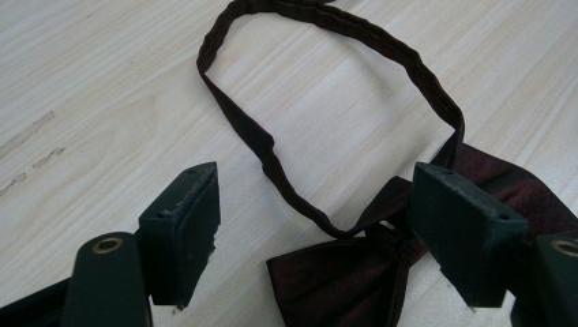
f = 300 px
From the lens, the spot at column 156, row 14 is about 19.9 centimeters away.
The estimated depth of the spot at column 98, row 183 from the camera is 15.5 centimeters.
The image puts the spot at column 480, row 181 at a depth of 12.9 centimeters.
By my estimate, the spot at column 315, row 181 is 14.9 centimeters from the camera.
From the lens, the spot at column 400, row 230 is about 10.6 centimeters away.
